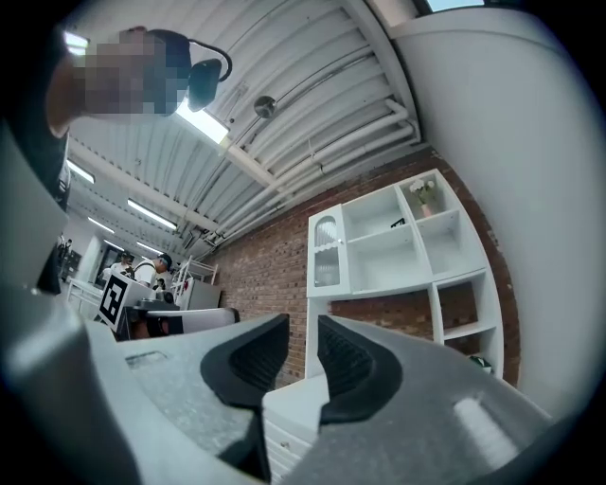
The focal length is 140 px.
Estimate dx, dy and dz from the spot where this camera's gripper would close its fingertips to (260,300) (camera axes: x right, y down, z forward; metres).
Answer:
(-0.529, 0.691, 1.602)

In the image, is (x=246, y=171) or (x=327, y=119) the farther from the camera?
(x=246, y=171)

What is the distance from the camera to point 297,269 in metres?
1.560

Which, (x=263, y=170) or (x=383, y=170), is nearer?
(x=383, y=170)

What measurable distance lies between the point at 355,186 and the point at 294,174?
72.2 centimetres

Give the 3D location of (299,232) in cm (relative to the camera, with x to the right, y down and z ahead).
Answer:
(-4.4, -12.2, 180.0)

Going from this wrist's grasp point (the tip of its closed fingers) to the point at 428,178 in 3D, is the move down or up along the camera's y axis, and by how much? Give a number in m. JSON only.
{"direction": "up", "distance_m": 0.473}

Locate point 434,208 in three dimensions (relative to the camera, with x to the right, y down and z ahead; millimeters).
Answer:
(898, -229, 770)

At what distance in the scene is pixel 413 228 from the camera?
688 mm

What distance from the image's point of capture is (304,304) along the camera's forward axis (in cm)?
131.2

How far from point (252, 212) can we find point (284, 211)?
55.7 centimetres

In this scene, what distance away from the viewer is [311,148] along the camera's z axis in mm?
1596

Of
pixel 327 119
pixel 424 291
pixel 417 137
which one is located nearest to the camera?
pixel 424 291

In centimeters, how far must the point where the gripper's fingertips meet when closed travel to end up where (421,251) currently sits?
80.0

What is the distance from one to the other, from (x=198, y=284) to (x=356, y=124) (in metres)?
3.361

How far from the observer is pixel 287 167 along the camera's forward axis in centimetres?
190.5

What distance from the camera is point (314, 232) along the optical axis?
1.140m

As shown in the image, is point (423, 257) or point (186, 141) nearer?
point (423, 257)

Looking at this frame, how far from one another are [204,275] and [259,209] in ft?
7.953

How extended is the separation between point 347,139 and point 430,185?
0.887 metres

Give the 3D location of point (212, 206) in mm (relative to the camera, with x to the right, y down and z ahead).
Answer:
(-1919, -768, 2704)

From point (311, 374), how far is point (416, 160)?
6.790ft

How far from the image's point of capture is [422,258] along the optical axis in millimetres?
602

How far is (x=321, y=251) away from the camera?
40.19 inches

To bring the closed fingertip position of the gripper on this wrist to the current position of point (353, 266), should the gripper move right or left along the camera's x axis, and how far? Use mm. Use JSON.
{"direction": "right", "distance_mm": 335}

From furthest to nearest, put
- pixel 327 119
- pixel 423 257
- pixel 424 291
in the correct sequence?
pixel 327 119, pixel 424 291, pixel 423 257

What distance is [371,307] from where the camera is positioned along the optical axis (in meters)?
0.931
